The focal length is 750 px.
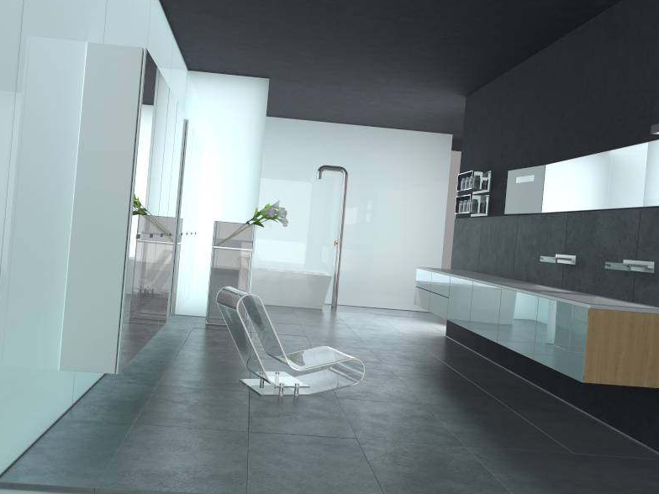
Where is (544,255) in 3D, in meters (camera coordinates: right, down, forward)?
(2.31, 0.09, 8.11)

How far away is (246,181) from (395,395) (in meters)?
5.49

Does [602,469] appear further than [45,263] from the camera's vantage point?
Yes

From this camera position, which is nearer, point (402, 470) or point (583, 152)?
point (402, 470)

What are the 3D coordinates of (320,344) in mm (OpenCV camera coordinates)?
(-117, 1266, 9753)

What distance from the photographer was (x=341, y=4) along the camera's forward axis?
7595 mm

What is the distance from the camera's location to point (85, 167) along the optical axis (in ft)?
16.3

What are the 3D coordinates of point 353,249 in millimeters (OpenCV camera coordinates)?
(496, 42, 15554)

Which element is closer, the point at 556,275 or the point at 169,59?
the point at 556,275

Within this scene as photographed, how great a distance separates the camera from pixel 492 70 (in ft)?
32.5

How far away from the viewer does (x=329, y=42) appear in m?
9.12

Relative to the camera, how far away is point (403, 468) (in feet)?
15.4

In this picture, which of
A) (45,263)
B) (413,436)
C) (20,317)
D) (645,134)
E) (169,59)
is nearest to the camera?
(20,317)

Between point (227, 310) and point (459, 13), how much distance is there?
382 centimetres

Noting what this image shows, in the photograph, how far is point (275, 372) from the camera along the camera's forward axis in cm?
702

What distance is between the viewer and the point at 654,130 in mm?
5730

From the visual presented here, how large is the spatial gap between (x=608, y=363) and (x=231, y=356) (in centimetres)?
417

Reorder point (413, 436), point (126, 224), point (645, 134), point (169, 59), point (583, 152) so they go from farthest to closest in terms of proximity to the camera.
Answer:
1. point (169, 59)
2. point (583, 152)
3. point (645, 134)
4. point (413, 436)
5. point (126, 224)

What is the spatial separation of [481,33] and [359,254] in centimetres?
783

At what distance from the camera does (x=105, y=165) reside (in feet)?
16.3

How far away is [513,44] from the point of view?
8569mm

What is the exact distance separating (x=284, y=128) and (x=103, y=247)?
10.7 metres

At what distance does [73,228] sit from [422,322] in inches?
373
